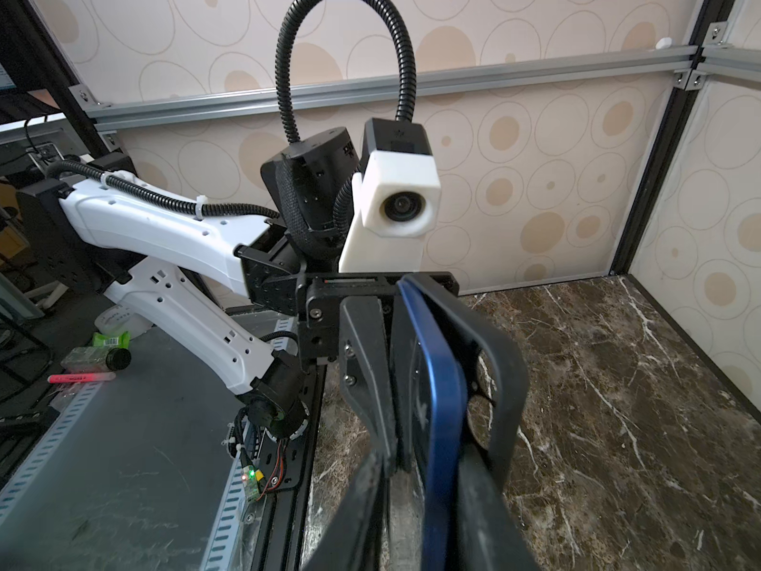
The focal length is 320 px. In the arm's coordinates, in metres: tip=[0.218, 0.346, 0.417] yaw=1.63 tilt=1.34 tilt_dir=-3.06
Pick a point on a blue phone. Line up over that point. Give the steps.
Blue phone: pixel (440, 397)
Spot straight below the gripper: below the picture
Gap right in the picture ≈ 0.008 m
Gap up in the picture ≈ 0.006 m
Picture right, in the arm's axes = (cos(yaw), sin(yaw)) = (cos(1.63), sin(1.63)) = (-0.059, 0.998)
Picture up, in the arm's axes = (-sin(yaw), cos(yaw)) = (-0.998, -0.059)
Move = gap right × picture right + gap up × picture up = 0.008 × (-0.059, 0.998) + 0.006 × (-0.998, -0.059) = (-0.006, 0.008) m
New position = tip + move = (0.218, 0.346) + (-0.006, 0.008) = (0.212, 0.354) m
Length of the move = √((-0.006)² + 0.008²) = 0.010 m
Lined up to begin with (within 0.02 m)? 0.010 < 0.02, so yes
